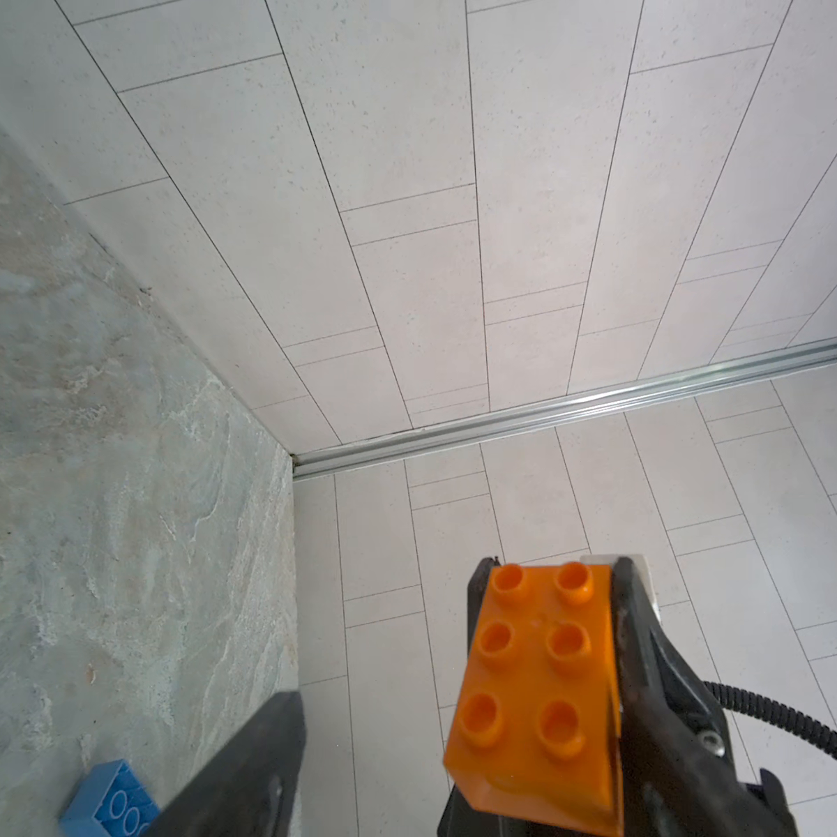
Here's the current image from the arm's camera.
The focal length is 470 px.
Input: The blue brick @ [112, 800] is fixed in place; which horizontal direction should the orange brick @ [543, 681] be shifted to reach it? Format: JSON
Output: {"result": "left"}
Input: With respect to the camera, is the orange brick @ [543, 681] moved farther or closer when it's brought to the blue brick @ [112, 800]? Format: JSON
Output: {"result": "farther"}
